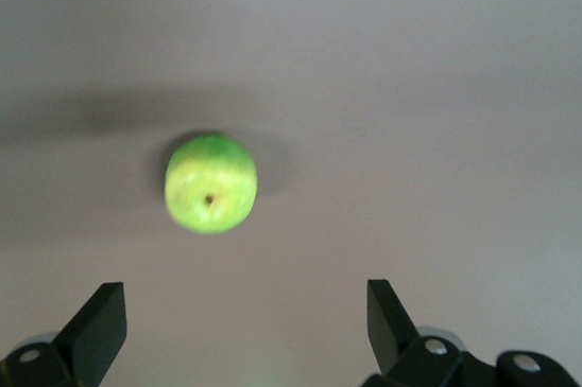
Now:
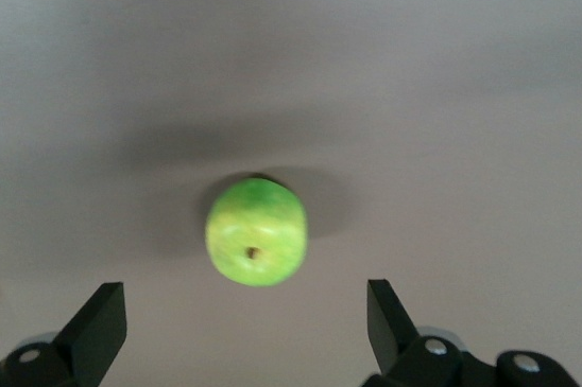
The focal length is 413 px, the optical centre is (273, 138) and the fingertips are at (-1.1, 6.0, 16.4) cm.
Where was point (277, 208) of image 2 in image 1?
[236, 159]
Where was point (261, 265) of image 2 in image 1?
[218, 211]
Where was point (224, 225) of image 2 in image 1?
[186, 173]
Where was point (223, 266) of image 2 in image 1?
[180, 213]
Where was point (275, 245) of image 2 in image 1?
[234, 191]
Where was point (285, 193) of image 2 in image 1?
[241, 148]
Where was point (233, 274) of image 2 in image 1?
[188, 220]
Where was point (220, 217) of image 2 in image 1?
[181, 167]
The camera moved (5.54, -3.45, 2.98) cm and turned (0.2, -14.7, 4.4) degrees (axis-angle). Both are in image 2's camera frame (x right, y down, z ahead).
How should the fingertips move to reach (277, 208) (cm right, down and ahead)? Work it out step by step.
Same point in image 1: (236, 159)
Lens distortion: small
Without the rotation = (236, 159) rotated by (-0.2, 14.7, -4.4) degrees = (344, 159)
Disparity in x = 344 - 277 = 67 px
Pixels from centre = 344 - 273 = 71 px
Depth = (focal length * move right - pixels from centre * move ahead) / disparity = (413 * 5.54 - 71 * 2.98) / 67 = (2288.02 - 211.58) / 67 = 2076.44 / 67 = 31.0 cm
Right of the camera = (x - centre x) * depth / focal length = (277 - 273) * 31.0 / 413 = 0.3 cm
Down from the camera = (y - centre y) * depth / focal length = (208 - 138) * 31.0 / 413 = 5.3 cm
From the fingertips = (right, down, depth) - fingertips = (0.3, 5.3, 31.0) - (-1.1, 6.0, 16.4) = (1.4, -0.7, 14.6) cm
Between the fingers? no
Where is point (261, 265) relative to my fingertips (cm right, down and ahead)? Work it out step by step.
Same point in image 1: (218, 211)
Lens distortion: small
Without the rotation = (218, 211) rotated by (-0.2, 14.7, -4.4) degrees = (330, 212)
Disparity in x = 330 - 261 = 69 px
Pixels from centre = 330 - 273 = 57 px
Depth = (focal length * move right - pixels from centre * move ahead) / disparity = (413 * 5.54 - 57 * 2.98) / 69 = (2288.02 - 169.86) / 69 = 2118.16 / 69 = 30.7 cm
Right of the camera = (x - centre x) * depth / focal length = (261 - 273) * 30.7 / 413 = -0.9 cm
Down from the camera = (y - centre y) * depth / focal length = (265 - 138) * 30.7 / 413 = 9.4 cm
From the fingertips = (right, down, depth) - fingertips = (-0.9, 9.4, 30.7) - (-1.1, 6.0, 16.4) = (0.2, 3.4, 14.3) cm
Between the fingers? no
